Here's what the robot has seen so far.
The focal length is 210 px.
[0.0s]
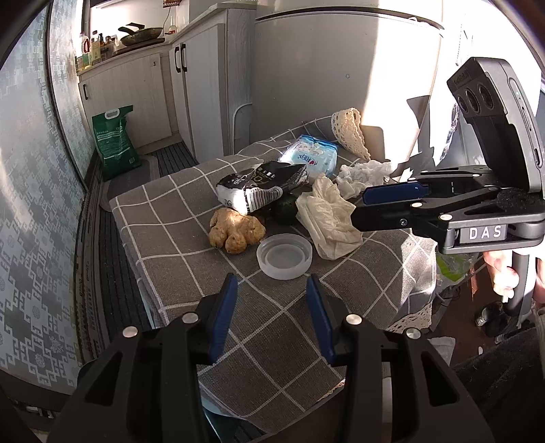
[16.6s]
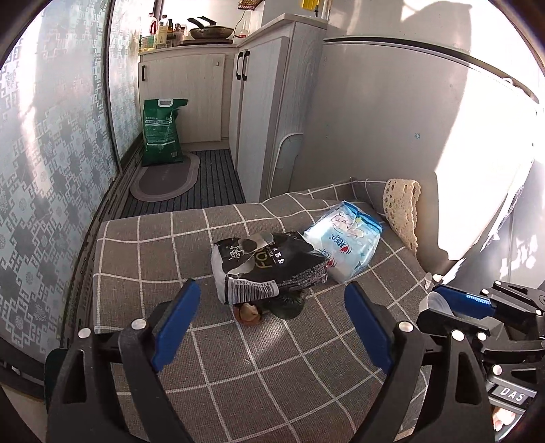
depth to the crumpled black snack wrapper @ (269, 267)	0.135 meters
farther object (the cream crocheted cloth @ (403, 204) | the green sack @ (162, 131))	the green sack
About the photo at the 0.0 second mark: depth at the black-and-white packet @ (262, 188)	0.167 meters
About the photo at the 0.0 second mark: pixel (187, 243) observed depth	0.161 meters
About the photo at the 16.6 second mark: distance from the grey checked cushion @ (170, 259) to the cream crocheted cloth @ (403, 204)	0.230 meters
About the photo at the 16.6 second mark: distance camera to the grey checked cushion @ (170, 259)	0.157 meters
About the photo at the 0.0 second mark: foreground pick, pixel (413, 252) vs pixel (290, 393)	pixel (290, 393)
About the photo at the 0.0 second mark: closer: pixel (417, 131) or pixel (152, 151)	pixel (417, 131)
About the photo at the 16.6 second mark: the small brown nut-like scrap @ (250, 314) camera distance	0.134 meters
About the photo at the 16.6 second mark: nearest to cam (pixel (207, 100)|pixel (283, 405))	pixel (283, 405)
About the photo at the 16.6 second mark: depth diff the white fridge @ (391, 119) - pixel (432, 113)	0.057 meters
